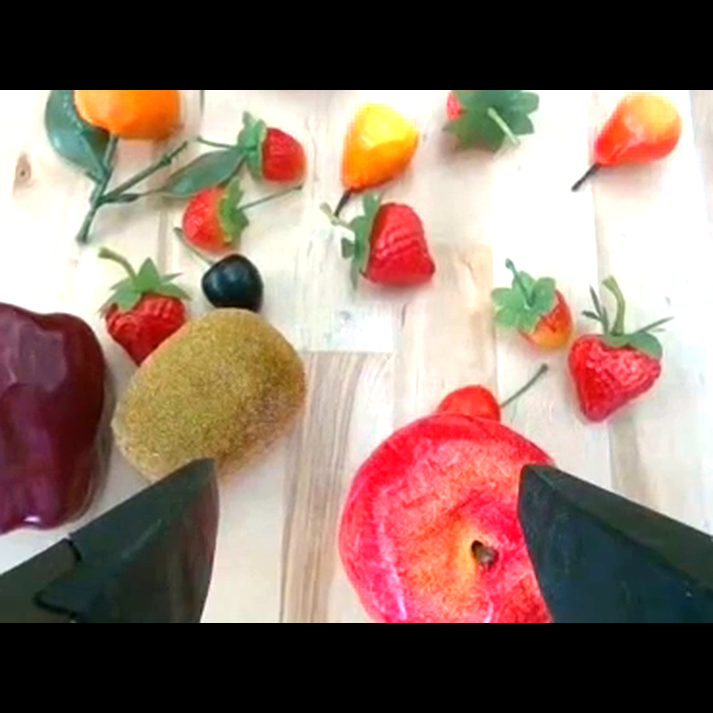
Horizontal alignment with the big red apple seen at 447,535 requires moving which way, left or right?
Right

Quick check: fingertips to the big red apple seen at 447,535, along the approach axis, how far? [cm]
6.0cm

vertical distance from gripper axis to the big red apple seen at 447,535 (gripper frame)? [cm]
Down by 5.1cm

